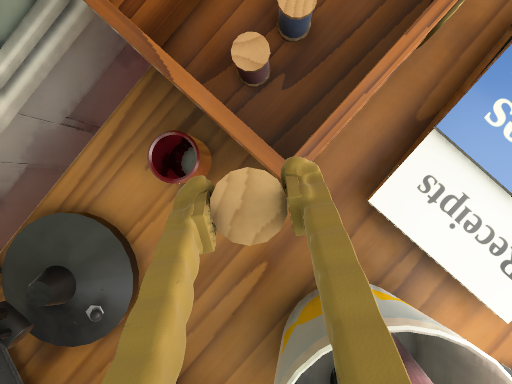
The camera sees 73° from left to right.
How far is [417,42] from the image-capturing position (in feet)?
0.769

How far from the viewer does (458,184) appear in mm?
323

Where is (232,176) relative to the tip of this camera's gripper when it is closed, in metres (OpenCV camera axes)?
(-0.007, -0.007, -0.025)

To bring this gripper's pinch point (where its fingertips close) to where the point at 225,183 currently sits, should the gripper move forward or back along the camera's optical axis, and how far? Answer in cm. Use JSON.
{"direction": "back", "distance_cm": 2.5}

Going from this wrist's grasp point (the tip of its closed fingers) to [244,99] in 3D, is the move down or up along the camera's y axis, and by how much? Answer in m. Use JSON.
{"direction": "up", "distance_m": 0.095}

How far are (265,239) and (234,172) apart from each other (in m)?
0.032

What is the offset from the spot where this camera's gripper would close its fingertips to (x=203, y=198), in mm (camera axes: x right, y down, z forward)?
(-20, 3, -20)

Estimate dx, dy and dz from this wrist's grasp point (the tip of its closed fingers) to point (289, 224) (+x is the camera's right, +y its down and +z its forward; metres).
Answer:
(0.039, 0.035, 0.195)

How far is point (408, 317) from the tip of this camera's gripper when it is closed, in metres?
0.150

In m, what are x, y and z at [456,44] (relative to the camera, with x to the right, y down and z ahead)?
(0.205, -0.151, 0.353)

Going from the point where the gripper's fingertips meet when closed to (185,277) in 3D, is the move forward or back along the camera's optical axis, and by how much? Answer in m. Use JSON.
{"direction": "back", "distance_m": 0.064}

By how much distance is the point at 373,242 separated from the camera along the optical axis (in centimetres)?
36.5

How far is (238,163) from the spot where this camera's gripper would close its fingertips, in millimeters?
198

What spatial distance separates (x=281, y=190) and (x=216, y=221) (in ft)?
0.102

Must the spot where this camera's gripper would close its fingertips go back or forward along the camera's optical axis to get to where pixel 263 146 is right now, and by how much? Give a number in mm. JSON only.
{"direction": "forward", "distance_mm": 69}

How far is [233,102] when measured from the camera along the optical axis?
35.4 cm

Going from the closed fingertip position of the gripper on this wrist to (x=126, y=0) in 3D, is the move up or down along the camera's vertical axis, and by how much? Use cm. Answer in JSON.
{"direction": "up", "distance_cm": 14.8}

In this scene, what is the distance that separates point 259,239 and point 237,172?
0.100 ft

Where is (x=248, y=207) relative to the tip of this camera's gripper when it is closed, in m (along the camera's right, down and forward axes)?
(0.000, 0.007, -0.025)

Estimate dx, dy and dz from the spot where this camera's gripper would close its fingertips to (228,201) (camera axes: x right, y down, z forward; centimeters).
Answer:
(-0.9, 0.4, -2.4)
